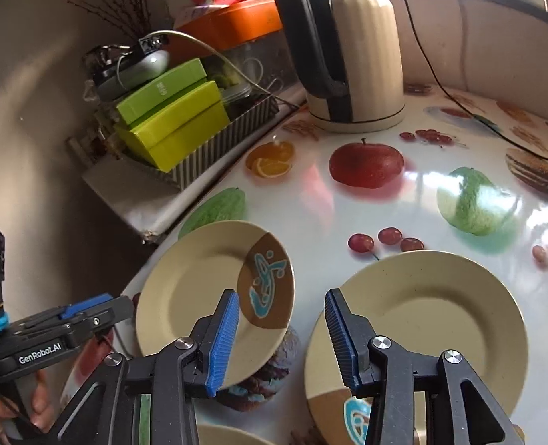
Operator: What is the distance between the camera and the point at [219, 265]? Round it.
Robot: ~21 centimeters.
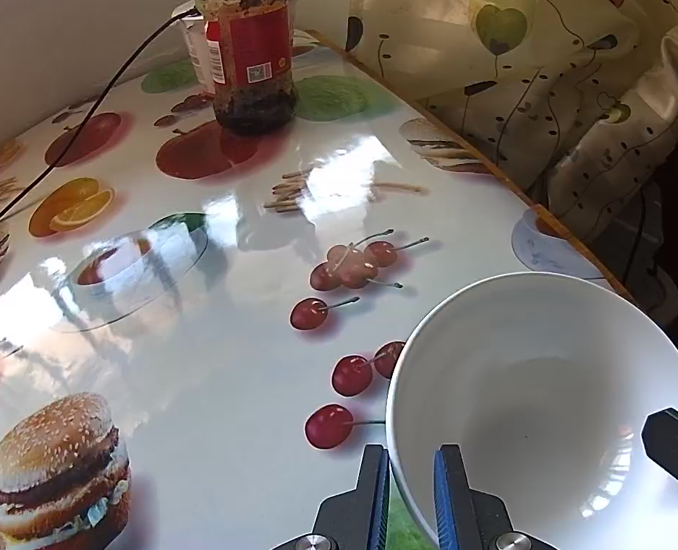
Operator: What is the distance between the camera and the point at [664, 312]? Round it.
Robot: ~60 centimeters.
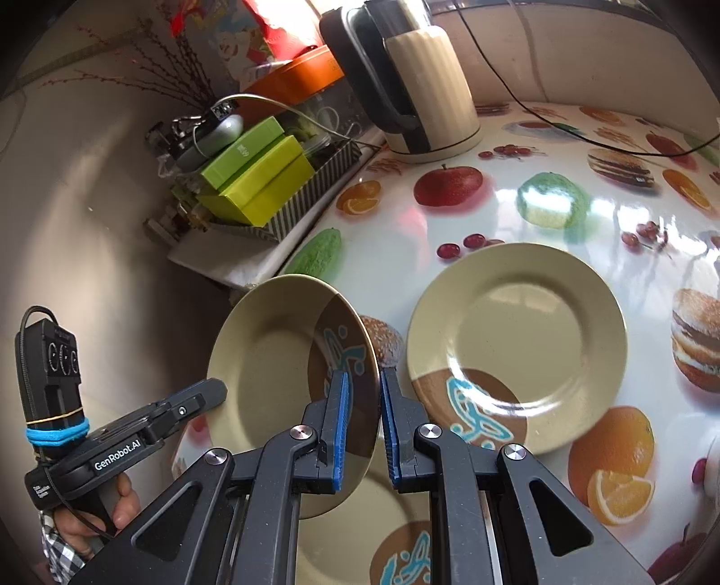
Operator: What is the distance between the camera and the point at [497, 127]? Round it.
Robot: ~31 centimeters.
